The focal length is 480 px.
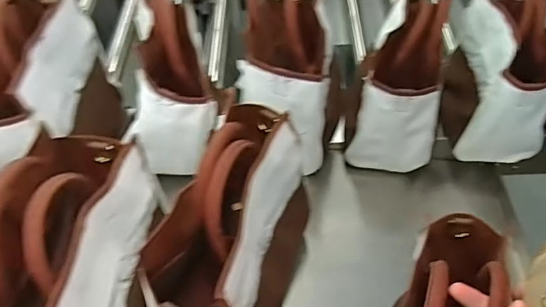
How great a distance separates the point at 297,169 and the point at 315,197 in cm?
13.3

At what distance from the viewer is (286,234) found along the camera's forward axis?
1.910 ft

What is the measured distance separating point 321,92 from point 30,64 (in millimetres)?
350

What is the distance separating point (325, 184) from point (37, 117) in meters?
0.38

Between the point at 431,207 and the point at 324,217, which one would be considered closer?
the point at 324,217

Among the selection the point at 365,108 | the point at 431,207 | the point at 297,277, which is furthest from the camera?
the point at 431,207

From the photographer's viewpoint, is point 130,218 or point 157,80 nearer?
point 130,218

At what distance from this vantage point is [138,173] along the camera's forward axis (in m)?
0.53

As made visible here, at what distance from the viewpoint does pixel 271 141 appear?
0.52 metres

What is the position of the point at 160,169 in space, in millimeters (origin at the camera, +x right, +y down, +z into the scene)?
(-148, 24, 671)

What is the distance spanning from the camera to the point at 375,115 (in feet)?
2.24

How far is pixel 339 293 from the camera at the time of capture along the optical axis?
0.67m

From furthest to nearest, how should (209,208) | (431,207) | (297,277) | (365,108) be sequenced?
(431,207) > (365,108) > (297,277) > (209,208)

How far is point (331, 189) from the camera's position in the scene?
720mm

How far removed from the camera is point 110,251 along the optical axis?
485 millimetres

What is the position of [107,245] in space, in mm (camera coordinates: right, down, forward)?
(-158, 90, 482)

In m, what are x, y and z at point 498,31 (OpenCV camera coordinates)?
(0.341, -0.184, 0.706)

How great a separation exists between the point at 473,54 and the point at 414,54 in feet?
0.53

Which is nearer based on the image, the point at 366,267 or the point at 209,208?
the point at 209,208

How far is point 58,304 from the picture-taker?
414 millimetres

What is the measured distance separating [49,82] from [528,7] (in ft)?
2.12

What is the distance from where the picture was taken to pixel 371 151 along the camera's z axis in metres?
0.73

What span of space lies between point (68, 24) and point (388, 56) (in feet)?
1.45
